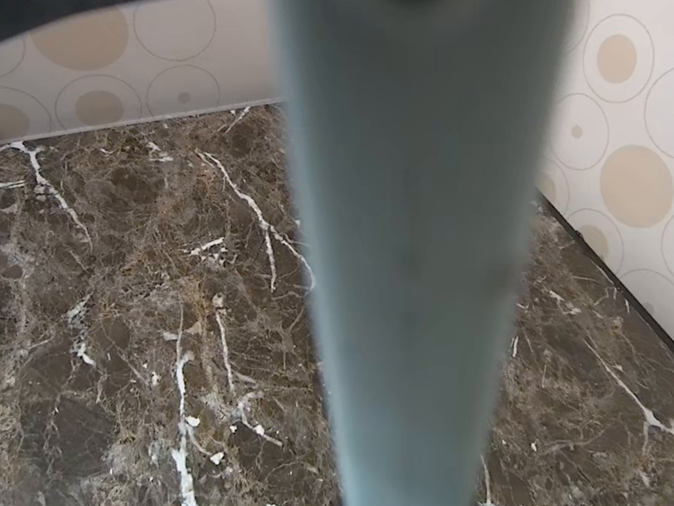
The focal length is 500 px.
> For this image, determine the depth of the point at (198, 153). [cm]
68.7 cm
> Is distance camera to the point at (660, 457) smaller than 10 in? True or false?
false
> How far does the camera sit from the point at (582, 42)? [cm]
62.6 cm
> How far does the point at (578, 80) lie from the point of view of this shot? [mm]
649 mm
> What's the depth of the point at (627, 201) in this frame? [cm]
62.9 cm
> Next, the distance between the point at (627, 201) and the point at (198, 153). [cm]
58.1 cm
